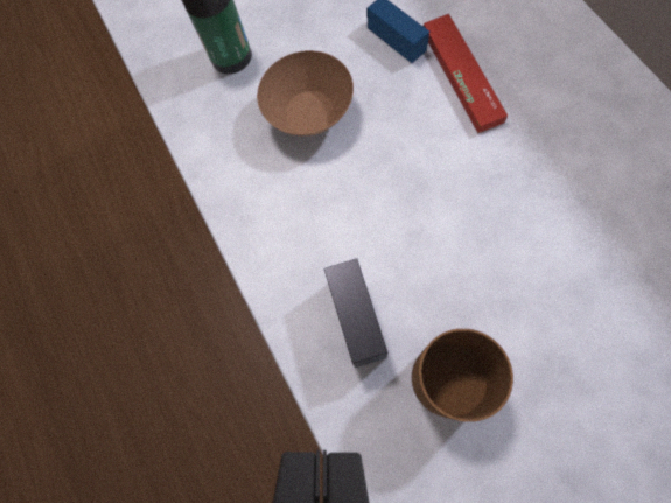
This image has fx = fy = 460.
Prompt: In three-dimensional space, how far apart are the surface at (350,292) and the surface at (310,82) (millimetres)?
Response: 287

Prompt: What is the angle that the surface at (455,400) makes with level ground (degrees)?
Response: 0

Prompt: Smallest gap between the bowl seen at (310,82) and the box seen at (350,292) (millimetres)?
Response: 159

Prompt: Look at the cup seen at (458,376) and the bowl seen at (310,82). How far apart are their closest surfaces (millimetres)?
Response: 260

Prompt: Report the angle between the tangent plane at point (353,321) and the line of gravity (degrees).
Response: 90

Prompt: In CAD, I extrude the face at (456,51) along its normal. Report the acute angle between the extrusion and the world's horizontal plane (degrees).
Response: 90

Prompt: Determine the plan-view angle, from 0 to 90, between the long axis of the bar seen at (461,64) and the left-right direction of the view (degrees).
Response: 69

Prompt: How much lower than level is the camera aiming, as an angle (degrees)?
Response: 71

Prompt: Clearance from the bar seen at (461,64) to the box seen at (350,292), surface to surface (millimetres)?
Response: 221

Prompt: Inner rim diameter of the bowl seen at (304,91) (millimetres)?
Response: 111

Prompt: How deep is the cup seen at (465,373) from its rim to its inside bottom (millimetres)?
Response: 84

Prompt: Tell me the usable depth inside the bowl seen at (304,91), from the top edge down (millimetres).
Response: 40

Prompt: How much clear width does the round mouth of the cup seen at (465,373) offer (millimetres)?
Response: 73

